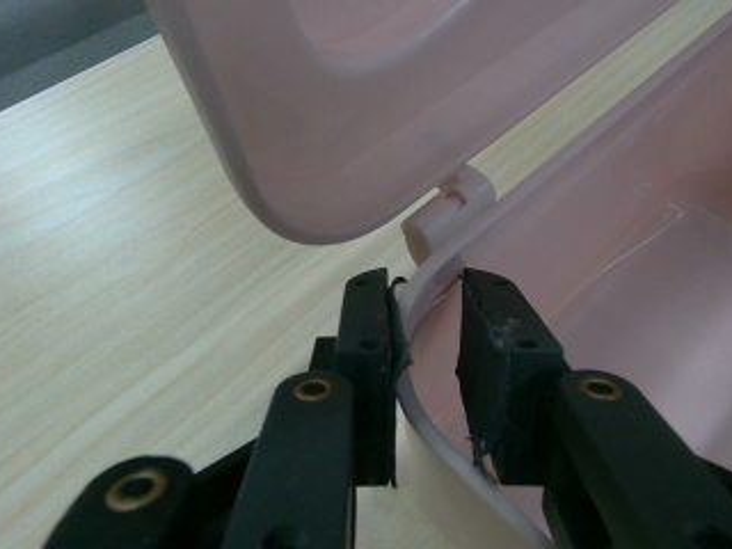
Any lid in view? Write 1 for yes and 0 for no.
1

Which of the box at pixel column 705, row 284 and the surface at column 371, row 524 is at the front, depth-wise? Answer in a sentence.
Checking the box at pixel column 705, row 284 against the surface at column 371, row 524, the one with less depth is the surface at column 371, row 524.

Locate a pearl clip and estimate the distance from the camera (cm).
This image doesn't seem to have a pearl clip in it.

